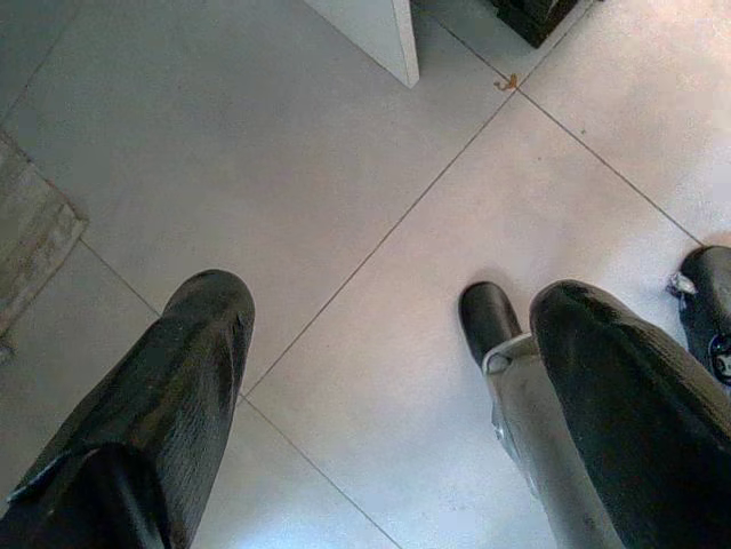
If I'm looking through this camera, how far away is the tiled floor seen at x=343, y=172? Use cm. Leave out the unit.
60.5
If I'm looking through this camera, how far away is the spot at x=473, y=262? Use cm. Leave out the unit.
59.0
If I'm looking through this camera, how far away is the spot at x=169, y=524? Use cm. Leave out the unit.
6.2
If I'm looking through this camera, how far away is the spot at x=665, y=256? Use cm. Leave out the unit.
55.6
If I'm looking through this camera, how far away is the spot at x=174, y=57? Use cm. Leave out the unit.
63.2
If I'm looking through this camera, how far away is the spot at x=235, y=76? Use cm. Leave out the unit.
61.7
